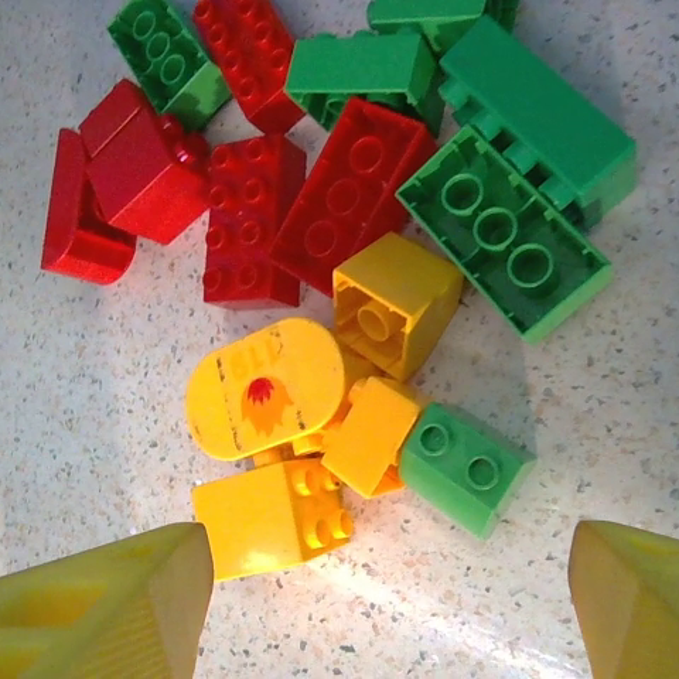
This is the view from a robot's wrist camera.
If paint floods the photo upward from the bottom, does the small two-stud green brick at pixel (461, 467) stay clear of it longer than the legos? No
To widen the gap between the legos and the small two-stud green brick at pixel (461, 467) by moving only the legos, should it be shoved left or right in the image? Left
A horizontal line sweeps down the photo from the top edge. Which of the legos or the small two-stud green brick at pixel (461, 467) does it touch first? The legos
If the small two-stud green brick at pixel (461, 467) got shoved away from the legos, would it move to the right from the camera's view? Yes
